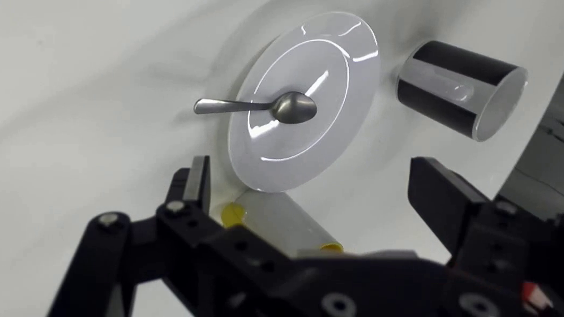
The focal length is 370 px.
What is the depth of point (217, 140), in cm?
32.9
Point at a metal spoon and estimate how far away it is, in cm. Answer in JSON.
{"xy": [292, 108], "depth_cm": 34.6}
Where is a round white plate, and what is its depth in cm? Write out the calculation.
Location: (318, 61)
Edges: (246, 184), (360, 18)
Apparent size = √((360 − 246)² + (184 − 18)²) = 201 px
Physical size ≈ 18.9 cm
Distance = focal length × physical size / apparent size = 370 × 18.9 / 201 = 34.8 cm
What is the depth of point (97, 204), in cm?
29.1
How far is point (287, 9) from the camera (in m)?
0.30
